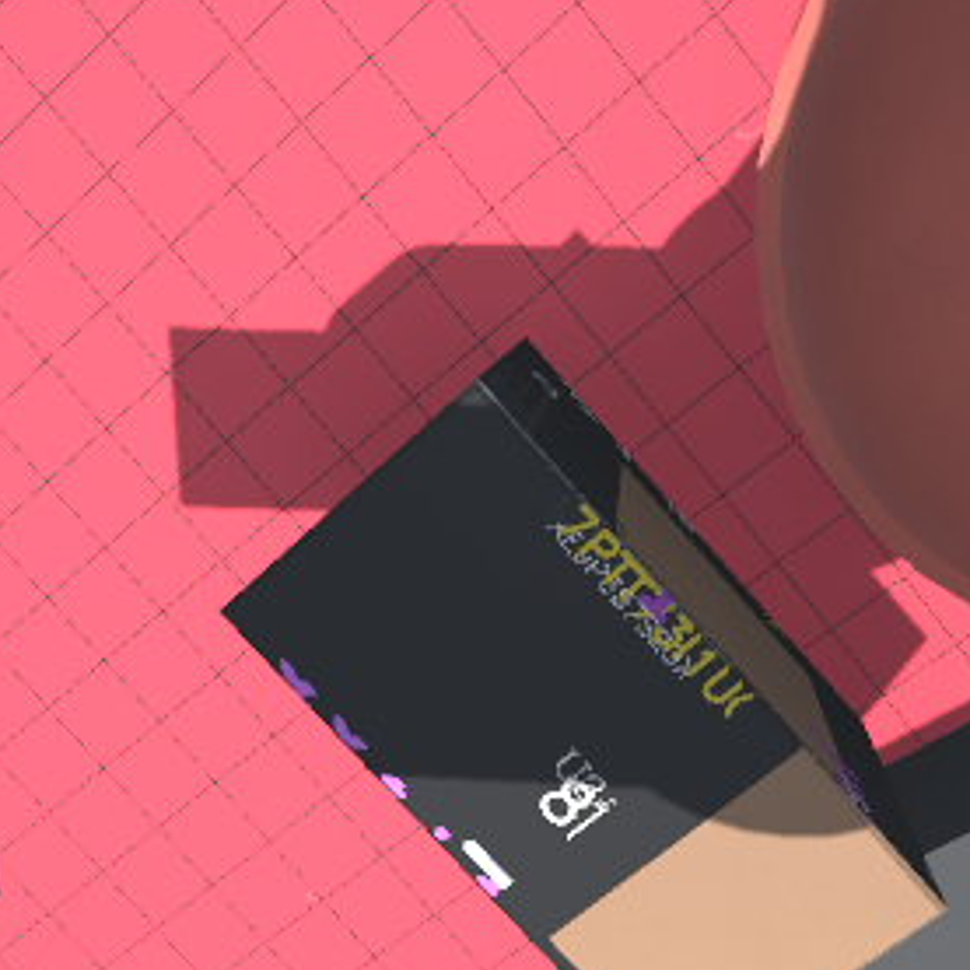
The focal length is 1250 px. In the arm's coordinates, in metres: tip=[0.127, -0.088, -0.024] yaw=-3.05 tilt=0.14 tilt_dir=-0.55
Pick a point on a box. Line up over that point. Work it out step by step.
Box: at (597, 723)
Spot straight below the gripper: (528, 770)
Gap right in the image ≈ 0.008 m
Gap up in the image ≈ 0.005 m
Image right, in the arm's axes = (cos(yaw), sin(yaw)) = (cos(-3.05), sin(-3.05)) = (-0.996, -0.091)
Image up, in the arm's axes = (-sin(yaw), cos(yaw)) = (0.091, -0.996)
Move = gap right × image right + gap up × image up = 0.008 × (-0.996, -0.091) + 0.005 × (0.091, -0.996) = (-0.008, -0.006) m
Goal = tip + move = (0.127, -0.088) + (-0.008, -0.006) = (0.119, -0.094) m
Distance to move = √((-0.008)² + (-0.006)²) = 0.010 m
Lined up already (within 0.02 m)? 0.010 < 0.02, so yes
